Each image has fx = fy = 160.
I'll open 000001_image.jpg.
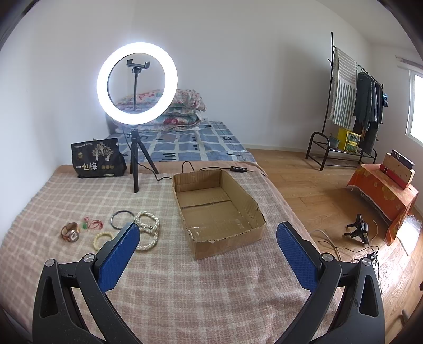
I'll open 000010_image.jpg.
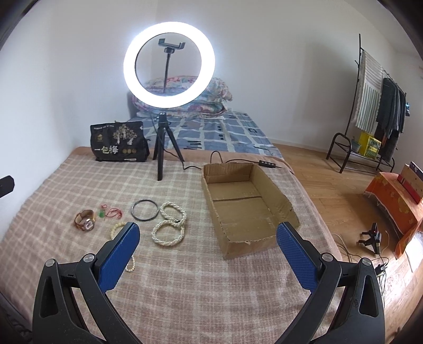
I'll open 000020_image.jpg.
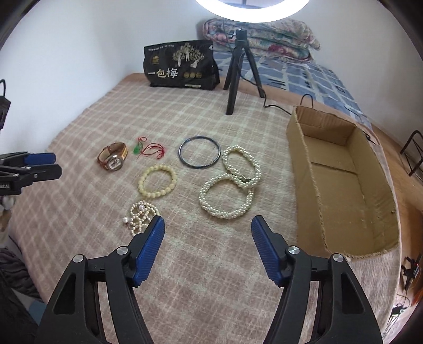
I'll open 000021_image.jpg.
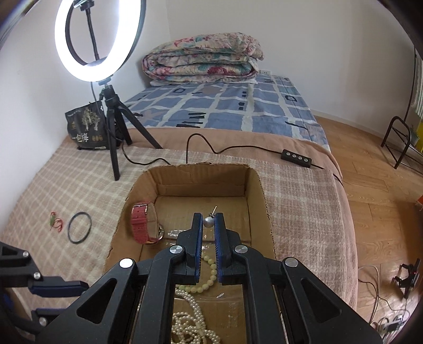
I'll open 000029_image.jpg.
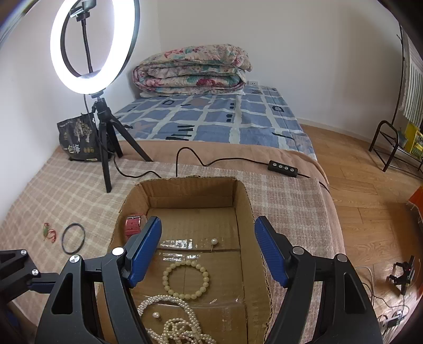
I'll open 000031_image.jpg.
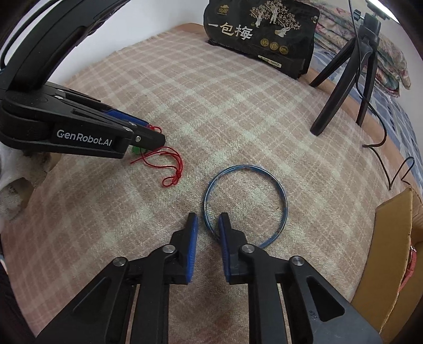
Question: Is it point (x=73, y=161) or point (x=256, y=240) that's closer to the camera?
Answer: point (x=256, y=240)

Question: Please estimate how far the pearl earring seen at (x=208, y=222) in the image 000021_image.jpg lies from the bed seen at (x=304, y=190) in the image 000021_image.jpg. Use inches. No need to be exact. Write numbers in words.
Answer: nine inches

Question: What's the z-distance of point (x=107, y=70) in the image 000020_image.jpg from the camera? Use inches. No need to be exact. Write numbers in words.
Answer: seventeen inches

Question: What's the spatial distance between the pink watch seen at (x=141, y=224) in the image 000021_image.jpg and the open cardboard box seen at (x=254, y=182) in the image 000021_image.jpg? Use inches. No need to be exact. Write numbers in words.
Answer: six inches

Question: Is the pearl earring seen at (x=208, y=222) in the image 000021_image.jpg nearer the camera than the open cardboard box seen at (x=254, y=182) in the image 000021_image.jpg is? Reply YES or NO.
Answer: YES

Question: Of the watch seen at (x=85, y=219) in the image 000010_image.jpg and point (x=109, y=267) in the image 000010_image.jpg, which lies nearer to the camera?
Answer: point (x=109, y=267) in the image 000010_image.jpg

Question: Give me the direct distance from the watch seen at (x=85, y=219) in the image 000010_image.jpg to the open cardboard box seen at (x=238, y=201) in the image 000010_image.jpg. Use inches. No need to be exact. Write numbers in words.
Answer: sixteen inches

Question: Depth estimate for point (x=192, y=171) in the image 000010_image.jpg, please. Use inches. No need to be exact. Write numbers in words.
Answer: twenty-one inches

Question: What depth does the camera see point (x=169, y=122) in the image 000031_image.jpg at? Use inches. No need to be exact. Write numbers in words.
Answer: six inches

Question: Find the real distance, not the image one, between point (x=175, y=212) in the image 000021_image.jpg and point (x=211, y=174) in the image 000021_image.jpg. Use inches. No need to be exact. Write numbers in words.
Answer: three inches

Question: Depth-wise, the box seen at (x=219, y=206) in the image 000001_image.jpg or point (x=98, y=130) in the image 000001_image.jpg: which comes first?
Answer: the box seen at (x=219, y=206) in the image 000001_image.jpg

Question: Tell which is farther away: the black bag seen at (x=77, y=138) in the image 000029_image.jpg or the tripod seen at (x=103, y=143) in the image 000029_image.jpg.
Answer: the black bag

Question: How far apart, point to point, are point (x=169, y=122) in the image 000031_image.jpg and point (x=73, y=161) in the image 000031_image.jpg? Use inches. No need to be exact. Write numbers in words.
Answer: five inches

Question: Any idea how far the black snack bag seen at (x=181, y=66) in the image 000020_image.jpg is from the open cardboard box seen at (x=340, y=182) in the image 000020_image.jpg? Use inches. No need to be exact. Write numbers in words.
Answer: nineteen inches

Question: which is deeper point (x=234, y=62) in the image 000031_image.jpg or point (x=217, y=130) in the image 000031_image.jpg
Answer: point (x=234, y=62) in the image 000031_image.jpg

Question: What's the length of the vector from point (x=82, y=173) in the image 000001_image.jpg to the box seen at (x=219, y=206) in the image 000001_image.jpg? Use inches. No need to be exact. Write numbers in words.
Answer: twenty-two inches

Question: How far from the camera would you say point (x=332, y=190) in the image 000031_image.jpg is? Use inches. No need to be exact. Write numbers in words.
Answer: five inches

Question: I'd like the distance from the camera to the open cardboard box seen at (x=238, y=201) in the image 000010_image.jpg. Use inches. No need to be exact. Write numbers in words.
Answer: seventeen inches

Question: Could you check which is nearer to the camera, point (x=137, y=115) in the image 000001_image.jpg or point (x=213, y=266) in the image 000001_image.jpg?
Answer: point (x=213, y=266) in the image 000001_image.jpg

